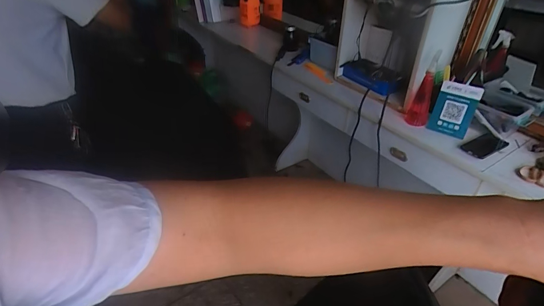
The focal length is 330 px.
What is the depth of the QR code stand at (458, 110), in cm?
108.8
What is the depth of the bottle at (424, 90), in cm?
111.8
